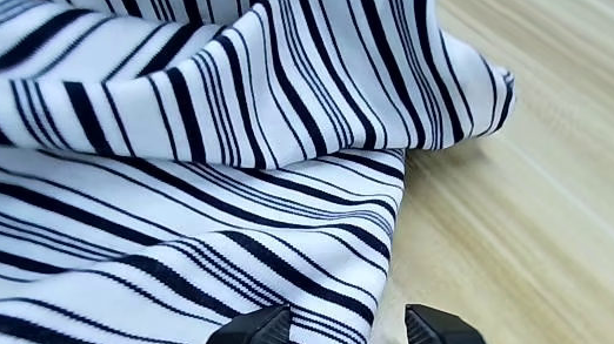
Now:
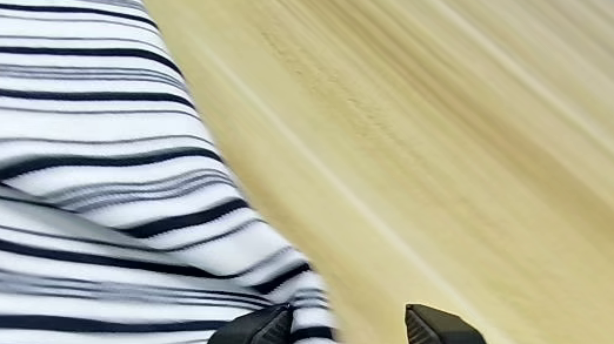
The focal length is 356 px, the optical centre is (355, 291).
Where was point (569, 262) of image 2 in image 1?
out of view
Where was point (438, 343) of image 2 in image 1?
on the gripper
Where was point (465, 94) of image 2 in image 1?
out of view
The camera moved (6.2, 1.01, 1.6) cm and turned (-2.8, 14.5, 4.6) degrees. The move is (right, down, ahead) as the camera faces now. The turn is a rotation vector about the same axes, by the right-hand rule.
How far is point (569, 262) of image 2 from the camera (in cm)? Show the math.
Match in image 1: out of view, so can't triangulate
Estimated depth ~ 15.6 cm
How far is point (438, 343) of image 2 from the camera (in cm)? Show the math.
Match in image 1: it moves with the camera, so can't triangulate
Estimated depth ~ 7.2 cm
